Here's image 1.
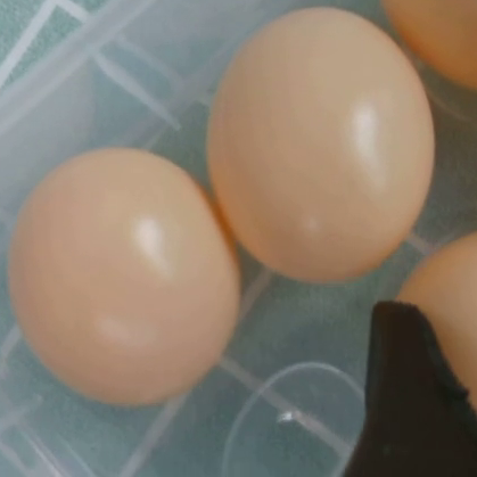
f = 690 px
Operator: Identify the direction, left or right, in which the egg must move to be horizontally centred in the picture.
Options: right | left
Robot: right
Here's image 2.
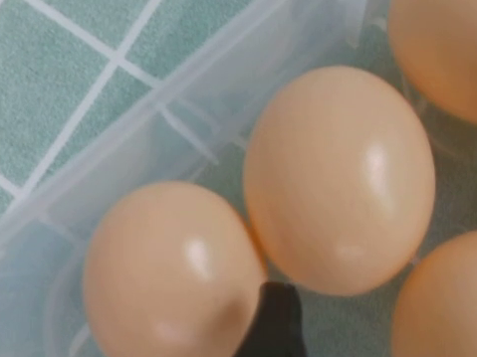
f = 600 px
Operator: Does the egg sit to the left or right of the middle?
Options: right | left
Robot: right
